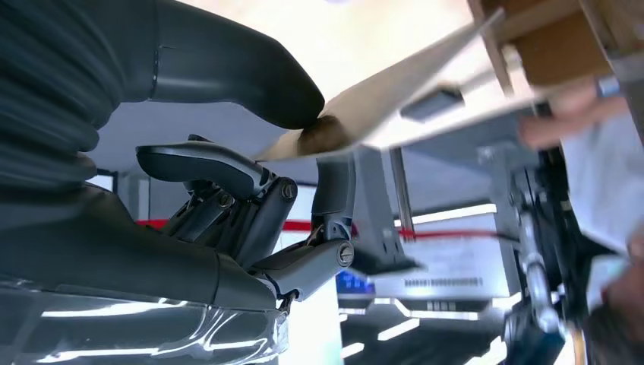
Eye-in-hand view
Question: Point (551, 282) is how far from the camera? A rough figure will do. Don't use digits.
Answer: One hundred sixty-one centimetres

Question: i need the depth for point (431, 96)
A rough figure will do. Don't use digits.
Answer: Forty centimetres

Question: If you measured straight from point (528, 265) to point (523, 208) with a ruler, what would you get? A rough figure will do. Don't use digits.
Answer: Thirty centimetres

Question: How far away from the viewer does point (363, 191) sit? A rough figure will do. Don't use digits.
Answer: One hundred thirty-eight centimetres

Question: Guess how far point (528, 265) is from the lens. A rough figure will do. Don't use digits.
Answer: One hundred sixty-eight centimetres

Question: I'd like the distance from the camera to point (405, 36). A rough figure will do. Don't use digits.
Answer: Twenty-eight centimetres

